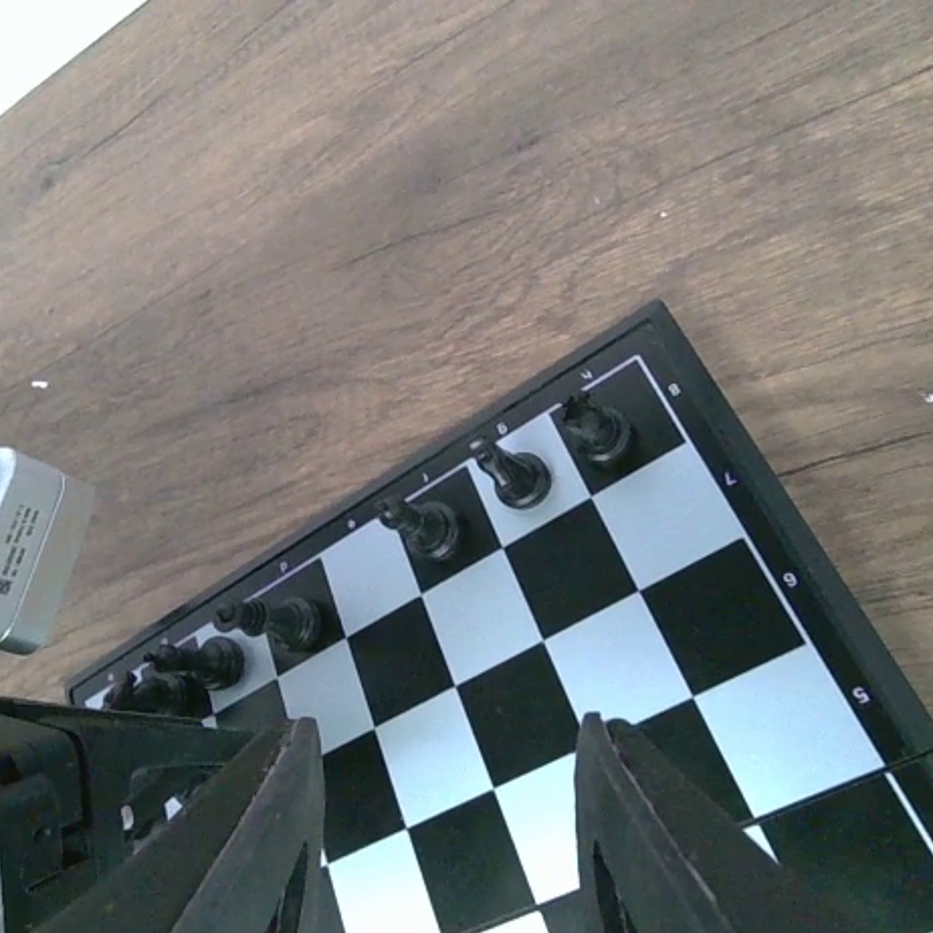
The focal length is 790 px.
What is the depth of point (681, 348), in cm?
23.5
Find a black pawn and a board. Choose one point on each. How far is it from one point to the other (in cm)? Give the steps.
Black pawn: pixel (427, 526), depth ≈ 24.4 cm
Board: pixel (665, 596), depth ≈ 21.7 cm
Gap in the image plane ≈ 6.8 cm
Depth gap = 24.4 − 21.7 = 2.7 cm
Distance = √(gap in the image plane² + depth gap²) = √(6.8² + 2.7²) = 7.3 cm
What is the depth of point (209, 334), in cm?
36.8
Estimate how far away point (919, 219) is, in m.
0.225
